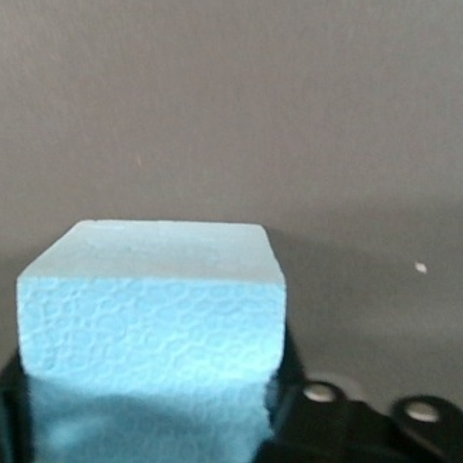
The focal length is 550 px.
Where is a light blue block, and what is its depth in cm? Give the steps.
Position in the image: (152, 318)
Edge pixels: (23, 358), (280, 358)
Size in the image = 280 − 23 = 257 px
Actual size ≈ 5.9 cm
Depth = focal length × actual size / size in the image = 550 × 5.9 / 257 = 12.6 cm
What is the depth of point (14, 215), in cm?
18.3
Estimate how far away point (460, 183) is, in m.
0.174
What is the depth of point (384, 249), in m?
0.177
